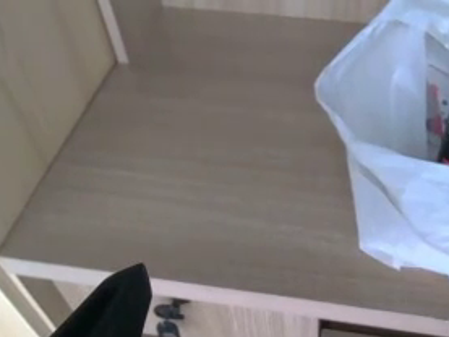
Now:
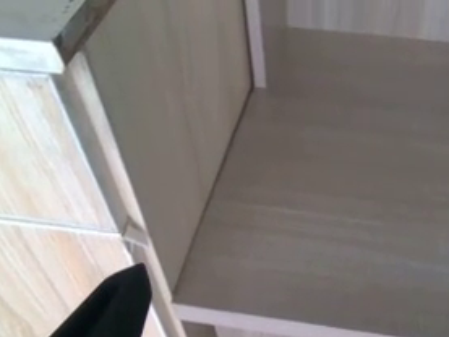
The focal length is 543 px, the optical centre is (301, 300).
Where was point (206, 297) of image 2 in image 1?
[32, 250]
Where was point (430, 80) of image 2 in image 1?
[288, 54]
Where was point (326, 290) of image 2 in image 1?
[143, 243]
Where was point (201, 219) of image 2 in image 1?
[40, 181]
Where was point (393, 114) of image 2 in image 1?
[244, 85]
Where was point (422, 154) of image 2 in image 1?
[263, 122]
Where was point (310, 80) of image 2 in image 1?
[173, 55]
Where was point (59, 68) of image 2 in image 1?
out of view
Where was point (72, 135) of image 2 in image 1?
out of view
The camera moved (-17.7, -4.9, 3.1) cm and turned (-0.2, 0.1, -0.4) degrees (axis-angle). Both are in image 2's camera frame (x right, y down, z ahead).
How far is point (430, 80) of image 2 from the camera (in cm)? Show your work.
Match in image 1: (288, 54)
Lens distortion: small
Without the rotation = (288, 54) rotated by (0.2, -0.1, 0.4) degrees = (289, 52)
Disparity in x = 289 - 430 = -141 px
Pixels from centre = 289 - 301 = -12 px
Depth = (focal length * move right - pixels from centre * move ahead) / disparity = (543 * (-17.7) - (-12) * 3.1) / (-141) = (-9611.1 - (-37.2)) / (-141) = -9573.9 / (-141) = 67.9 cm
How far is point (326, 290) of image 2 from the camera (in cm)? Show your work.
Match in image 1: (143, 243)
Lens distortion: small
Without the rotation = (143, 243) rotated by (0.2, -0.1, 0.4) degrees = (142, 240)
Disparity in x = 142 - 326 = -184 px
Pixels from centre = 142 - 301 = -159 px
Depth = (focal length * move right - pixels from centre * move ahead) / disparity = (543 * (-17.7) - (-159) * 3.1) / (-184) = (-9611.1 - (-492.9)) / (-184) = -9118.2 / (-184) = 49.6 cm
